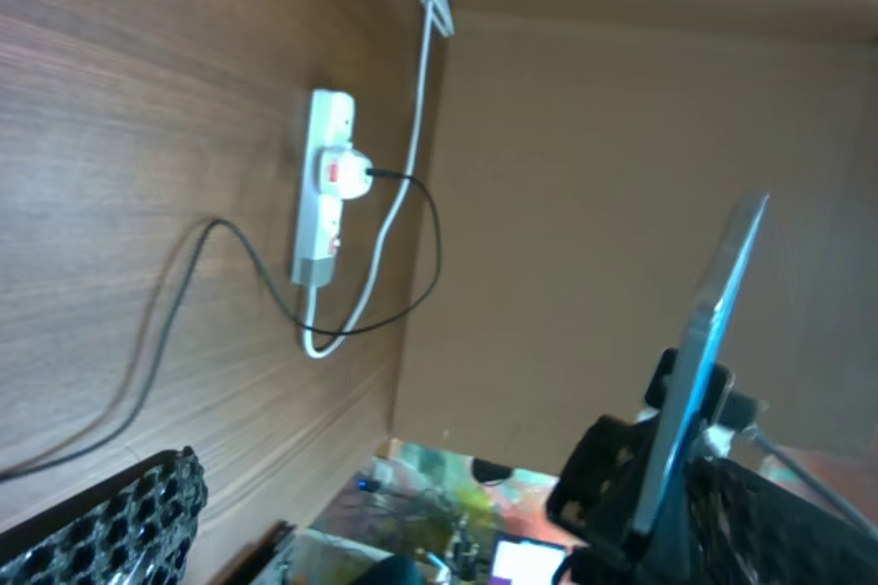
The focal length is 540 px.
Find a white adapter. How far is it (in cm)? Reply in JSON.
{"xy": [336, 180], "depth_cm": 52.8}
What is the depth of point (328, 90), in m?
0.560
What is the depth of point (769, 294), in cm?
82.4
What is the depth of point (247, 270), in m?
0.491
